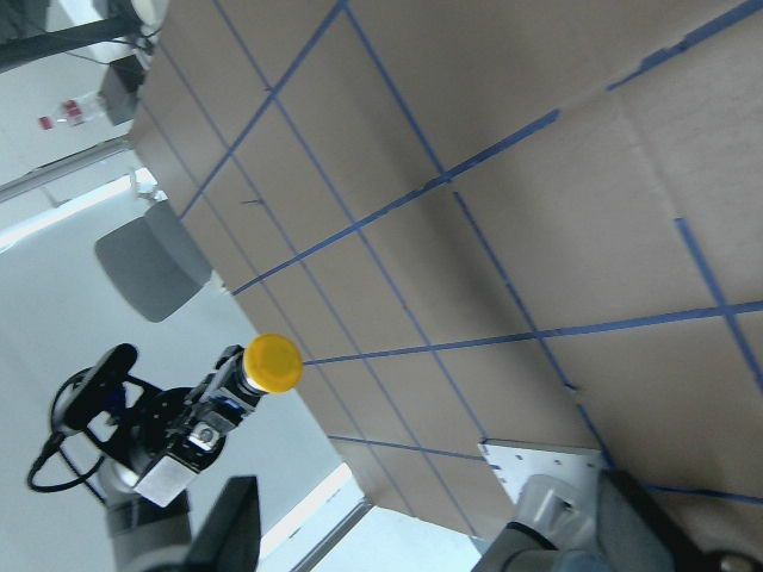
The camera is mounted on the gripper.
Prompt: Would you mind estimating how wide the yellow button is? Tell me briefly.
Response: Probably around 49 millimeters.

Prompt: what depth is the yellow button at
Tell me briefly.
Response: 470 millimeters, roughly.

